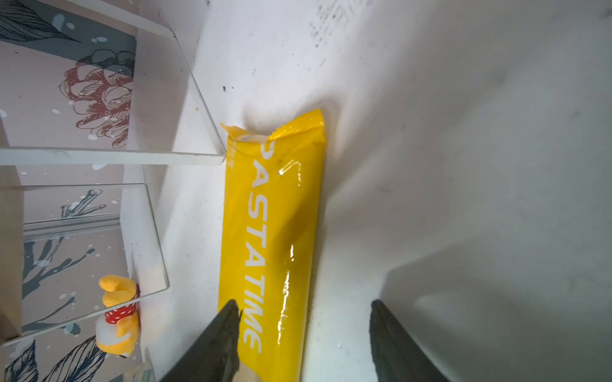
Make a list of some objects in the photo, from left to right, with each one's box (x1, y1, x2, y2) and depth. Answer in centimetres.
yellow toy figurine: [96, 275, 139, 358], 52.7 cm
yellow pasta packet: [218, 110, 326, 382], 11.8 cm

